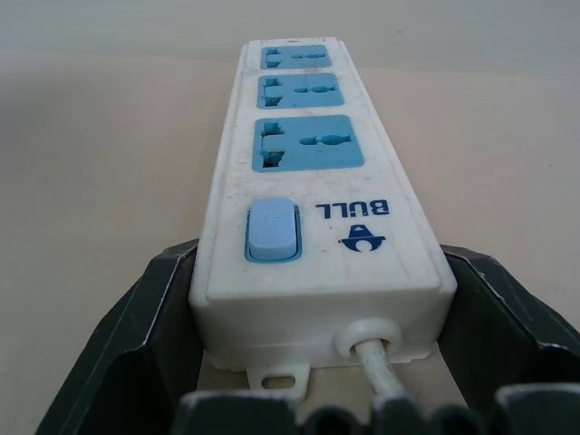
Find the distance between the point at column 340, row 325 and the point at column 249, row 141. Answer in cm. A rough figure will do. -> around 6 centimetres
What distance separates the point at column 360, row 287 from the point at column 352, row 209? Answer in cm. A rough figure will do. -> around 2 centimetres
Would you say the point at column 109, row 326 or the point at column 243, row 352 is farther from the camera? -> the point at column 243, row 352
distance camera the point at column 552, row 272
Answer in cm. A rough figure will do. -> around 11 centimetres
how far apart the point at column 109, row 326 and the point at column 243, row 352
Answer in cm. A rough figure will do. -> around 3 centimetres
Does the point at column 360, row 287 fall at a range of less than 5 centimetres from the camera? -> no
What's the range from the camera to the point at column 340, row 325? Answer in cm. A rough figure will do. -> around 8 centimetres
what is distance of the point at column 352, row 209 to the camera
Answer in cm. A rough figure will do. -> around 9 centimetres
